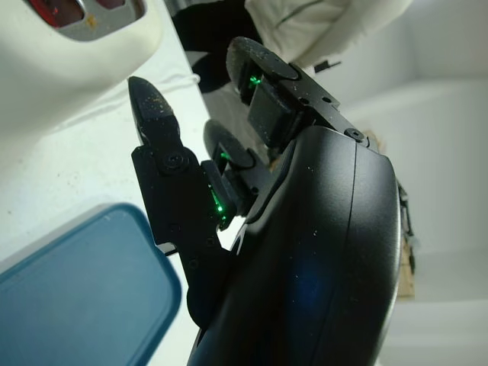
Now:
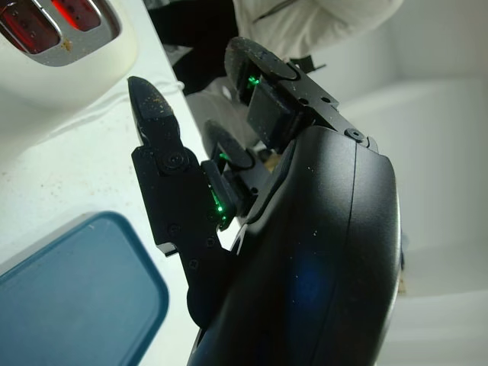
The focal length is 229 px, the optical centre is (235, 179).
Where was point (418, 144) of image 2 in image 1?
[433, 145]
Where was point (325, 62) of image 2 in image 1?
[340, 60]
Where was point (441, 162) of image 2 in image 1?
[457, 165]
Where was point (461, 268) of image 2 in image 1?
[474, 274]
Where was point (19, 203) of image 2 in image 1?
[35, 191]
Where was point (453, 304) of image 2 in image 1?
[464, 311]
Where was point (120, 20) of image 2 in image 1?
[144, 1]
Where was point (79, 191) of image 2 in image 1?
[95, 182]
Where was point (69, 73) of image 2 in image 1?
[93, 50]
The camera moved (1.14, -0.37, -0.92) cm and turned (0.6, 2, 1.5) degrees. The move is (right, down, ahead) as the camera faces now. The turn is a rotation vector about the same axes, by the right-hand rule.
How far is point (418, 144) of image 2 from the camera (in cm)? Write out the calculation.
Same point in image 1: (433, 145)
Lens distortion: small
Without the rotation = (433, 145) rotated by (-0.6, -2, -1.5) degrees = (418, 143)
Disparity in y = 143 − 144 = -1 px, too small to triangulate
Depth by eye ≈ 289.8 cm
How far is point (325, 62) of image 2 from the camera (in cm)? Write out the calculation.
Same point in image 1: (340, 60)
Lens distortion: small
Without the rotation = (340, 60) rotated by (-0.6, -2, -1.5) degrees = (327, 62)
Disparity in x = 327 − 325 = 2 px, too small to triangulate
Depth by eye ≈ 334.1 cm
